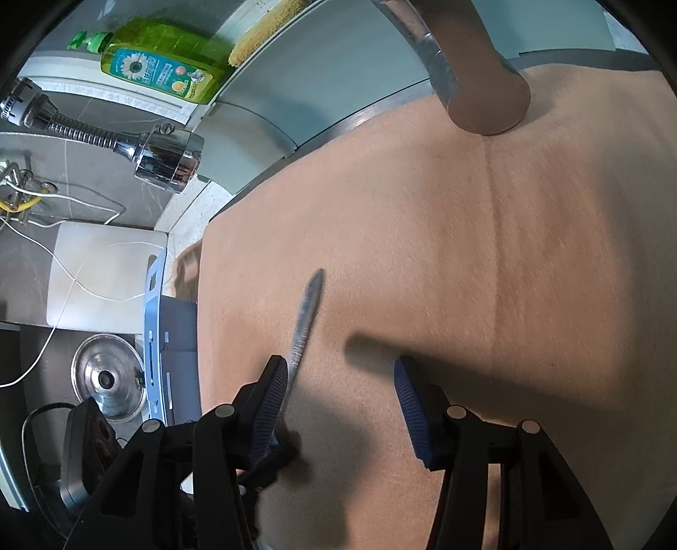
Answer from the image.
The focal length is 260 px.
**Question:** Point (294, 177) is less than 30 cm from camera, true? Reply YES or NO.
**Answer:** YES

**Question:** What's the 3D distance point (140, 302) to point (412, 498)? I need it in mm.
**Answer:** Best guess: 709 mm.

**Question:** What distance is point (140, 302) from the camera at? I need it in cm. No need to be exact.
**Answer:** I'd estimate 54 cm.

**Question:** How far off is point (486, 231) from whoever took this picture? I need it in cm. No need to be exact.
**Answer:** I'd say 10 cm.

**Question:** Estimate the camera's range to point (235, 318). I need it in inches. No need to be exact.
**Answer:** The camera is 9 in from point (235, 318).

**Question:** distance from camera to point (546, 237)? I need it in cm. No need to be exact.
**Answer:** It's 8 cm away.

